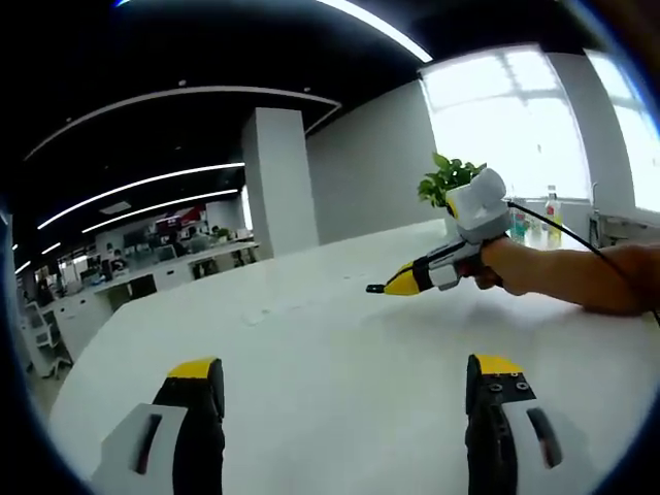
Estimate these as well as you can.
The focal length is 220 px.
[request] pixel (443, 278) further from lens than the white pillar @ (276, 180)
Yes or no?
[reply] no
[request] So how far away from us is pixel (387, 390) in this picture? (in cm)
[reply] 16.9
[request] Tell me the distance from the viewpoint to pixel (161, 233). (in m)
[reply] 3.438
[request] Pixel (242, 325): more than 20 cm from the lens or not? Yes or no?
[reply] yes
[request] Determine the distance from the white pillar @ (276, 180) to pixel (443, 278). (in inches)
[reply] 105.0
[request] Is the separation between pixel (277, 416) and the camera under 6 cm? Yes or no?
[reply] no
